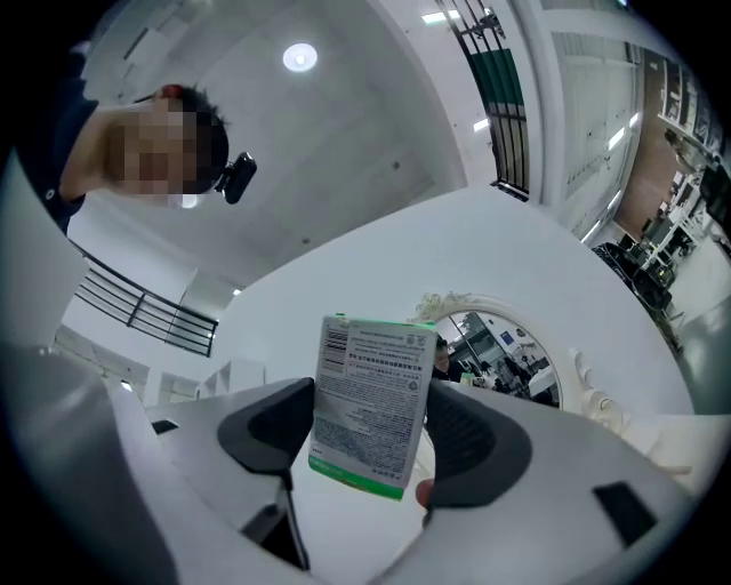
How much distance separates the camera from pixel [425, 194]?
around 519 centimetres
Depth reading at pixel [393, 142]?
around 380 centimetres
which one closer to camera, pixel [378, 152] or pixel [217, 307]?
pixel [378, 152]
